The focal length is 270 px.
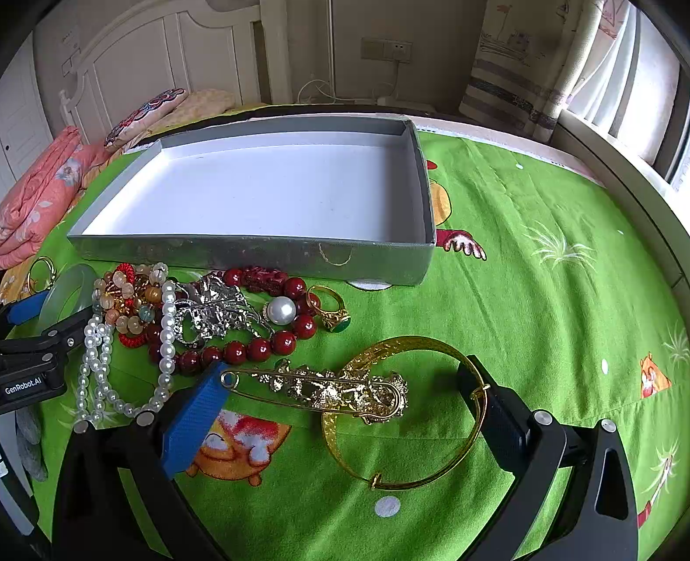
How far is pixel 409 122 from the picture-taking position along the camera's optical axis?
213 millimetres

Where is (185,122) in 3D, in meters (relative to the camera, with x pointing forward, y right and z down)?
(0.648, -0.515, -0.514)

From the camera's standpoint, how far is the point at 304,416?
0.332ft

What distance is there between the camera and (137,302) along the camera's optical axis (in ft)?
0.383

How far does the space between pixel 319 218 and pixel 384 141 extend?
12.5cm

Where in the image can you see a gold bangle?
(405, 413)

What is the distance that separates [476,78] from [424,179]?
67.6 centimetres

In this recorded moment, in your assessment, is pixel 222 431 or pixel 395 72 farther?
pixel 395 72

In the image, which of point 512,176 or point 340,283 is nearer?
point 340,283

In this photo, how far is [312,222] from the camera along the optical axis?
0.170 metres

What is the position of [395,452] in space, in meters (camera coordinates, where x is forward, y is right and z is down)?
(0.091, 0.020, 0.069)

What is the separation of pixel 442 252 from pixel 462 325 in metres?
0.050

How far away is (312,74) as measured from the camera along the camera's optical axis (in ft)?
2.559

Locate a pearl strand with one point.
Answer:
[166, 348]

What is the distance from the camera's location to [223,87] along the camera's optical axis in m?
0.791

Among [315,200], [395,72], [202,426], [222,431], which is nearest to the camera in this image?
[202,426]

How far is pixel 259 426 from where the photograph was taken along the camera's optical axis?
98 millimetres

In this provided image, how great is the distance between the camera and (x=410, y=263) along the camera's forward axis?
12.5 centimetres

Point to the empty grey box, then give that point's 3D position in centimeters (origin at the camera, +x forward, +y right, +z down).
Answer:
(256, 249), at (13.0, -4.4, -1.5)

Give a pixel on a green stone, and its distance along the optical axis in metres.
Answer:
(332,311), 0.132 metres

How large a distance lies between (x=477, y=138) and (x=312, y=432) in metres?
0.354

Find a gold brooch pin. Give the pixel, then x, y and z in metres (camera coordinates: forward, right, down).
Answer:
(326, 389), at (0.105, -0.008, 0.045)
